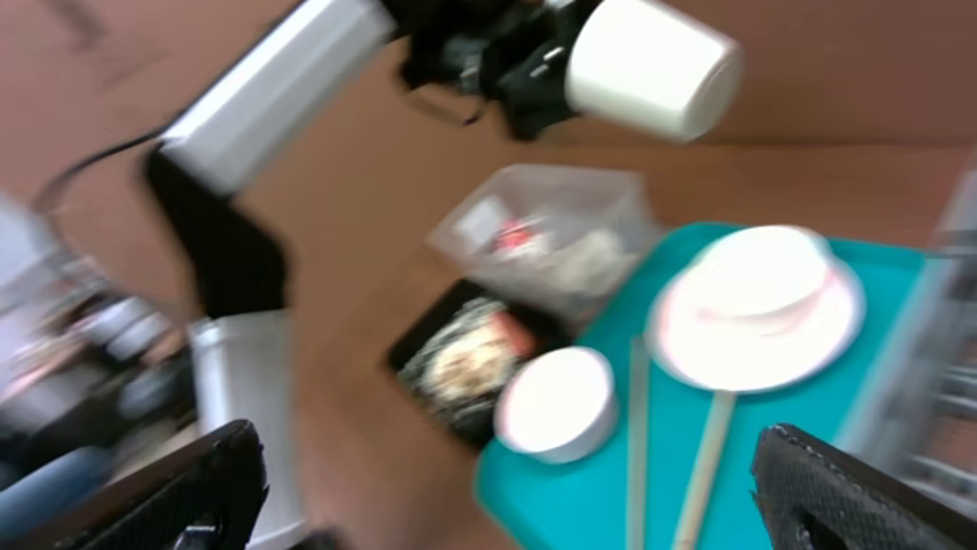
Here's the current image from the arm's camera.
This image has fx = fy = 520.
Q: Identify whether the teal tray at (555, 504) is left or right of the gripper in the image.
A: Right
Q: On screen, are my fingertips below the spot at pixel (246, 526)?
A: No
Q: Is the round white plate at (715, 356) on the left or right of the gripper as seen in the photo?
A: Right
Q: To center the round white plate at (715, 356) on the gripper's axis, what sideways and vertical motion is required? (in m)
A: Right: 0.187 m, down: 0.210 m
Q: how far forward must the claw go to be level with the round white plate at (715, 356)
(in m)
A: About 0.328 m
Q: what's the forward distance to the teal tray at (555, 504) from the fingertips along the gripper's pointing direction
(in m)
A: About 0.273 m
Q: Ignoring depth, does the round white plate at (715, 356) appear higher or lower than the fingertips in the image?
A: Higher
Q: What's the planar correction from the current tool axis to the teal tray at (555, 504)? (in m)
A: Right: 0.040 m, down: 0.336 m
